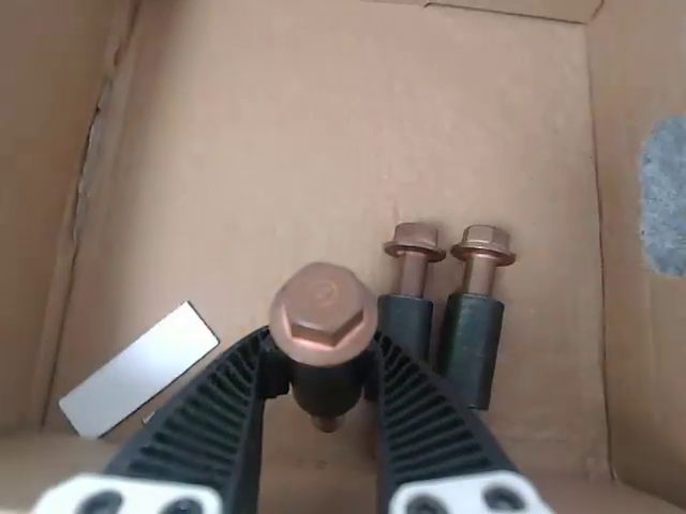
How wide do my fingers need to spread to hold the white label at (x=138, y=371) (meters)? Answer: 0.019 m
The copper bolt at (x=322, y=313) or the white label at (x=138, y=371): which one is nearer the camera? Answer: The copper bolt
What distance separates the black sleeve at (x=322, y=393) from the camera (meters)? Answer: 0.117 m
